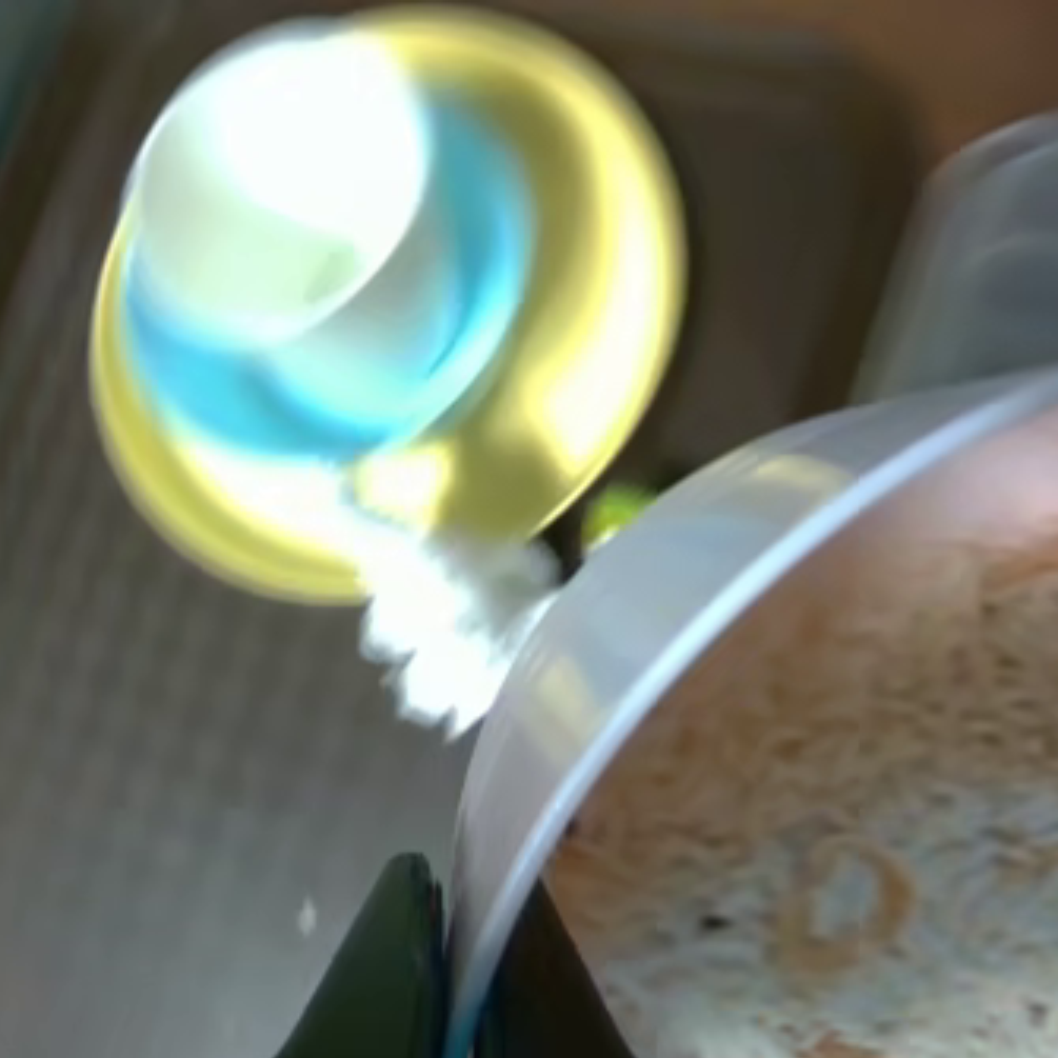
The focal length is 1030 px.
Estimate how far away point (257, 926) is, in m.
0.309
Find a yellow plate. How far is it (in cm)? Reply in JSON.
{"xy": [487, 478], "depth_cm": 30.8}
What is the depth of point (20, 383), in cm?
36.3
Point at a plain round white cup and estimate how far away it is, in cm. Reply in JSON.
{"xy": [288, 247], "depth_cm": 25.5}
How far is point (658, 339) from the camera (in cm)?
29.3
